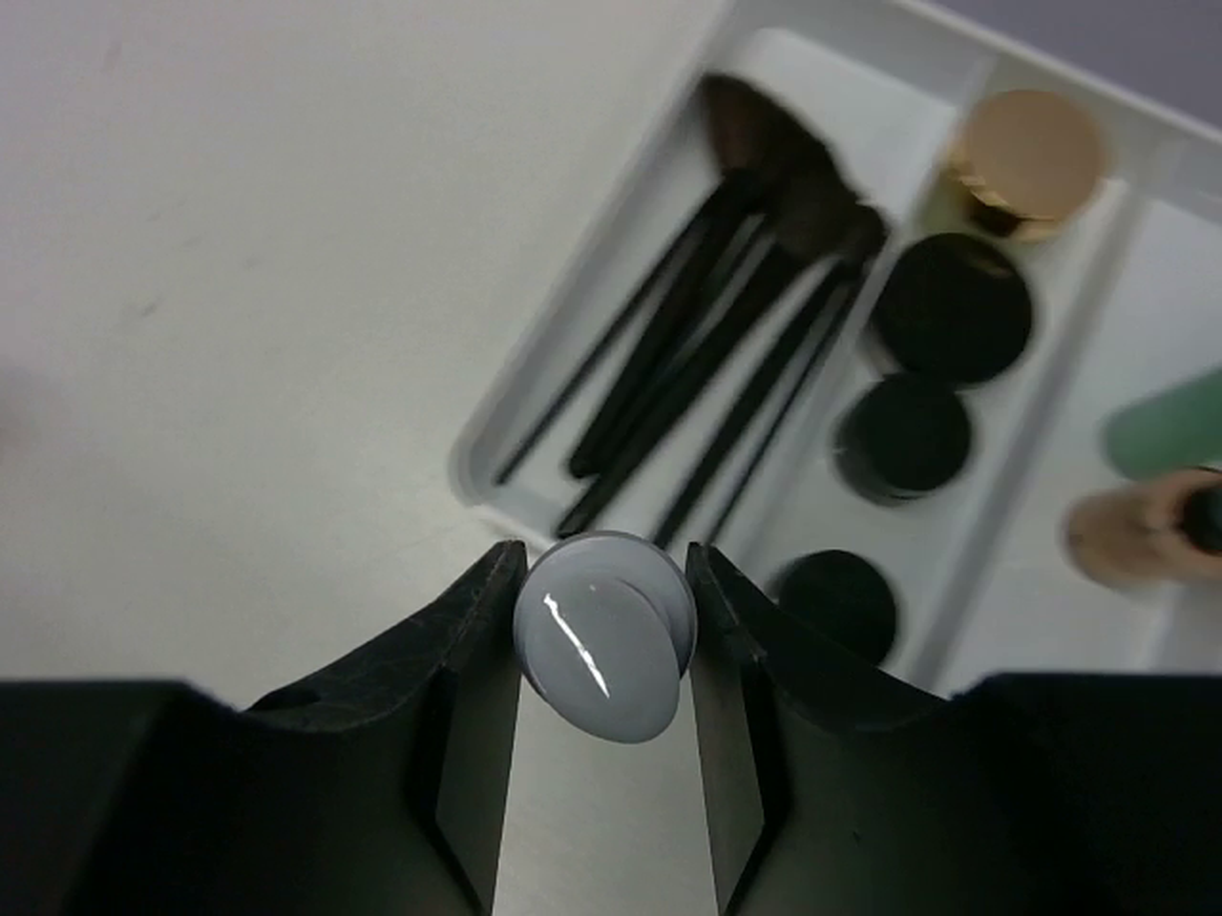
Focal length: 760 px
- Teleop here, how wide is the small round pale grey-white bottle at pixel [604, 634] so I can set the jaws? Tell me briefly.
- I'd put it at 3 cm.
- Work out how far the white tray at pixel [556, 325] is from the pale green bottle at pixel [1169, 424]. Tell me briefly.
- Around 23 cm, point to point.
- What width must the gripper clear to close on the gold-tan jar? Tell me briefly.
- That'd be about 5 cm.
